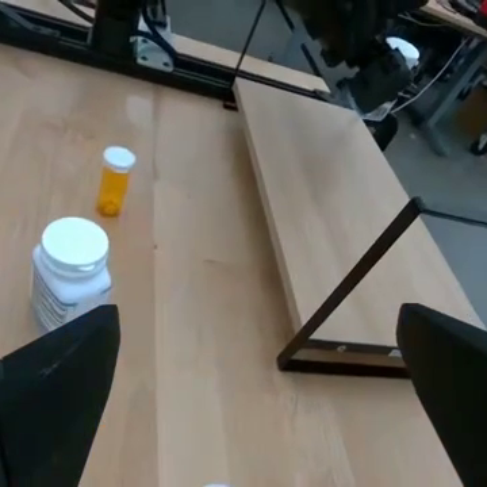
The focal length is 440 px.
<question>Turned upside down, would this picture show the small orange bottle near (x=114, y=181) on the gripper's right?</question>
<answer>Yes.</answer>
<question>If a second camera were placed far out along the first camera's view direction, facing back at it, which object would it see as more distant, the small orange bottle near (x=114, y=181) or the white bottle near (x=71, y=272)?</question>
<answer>The white bottle.</answer>
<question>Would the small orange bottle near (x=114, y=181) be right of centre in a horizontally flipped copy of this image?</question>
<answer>Yes.</answer>
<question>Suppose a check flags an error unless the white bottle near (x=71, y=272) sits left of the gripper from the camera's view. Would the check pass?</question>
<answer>Yes.</answer>
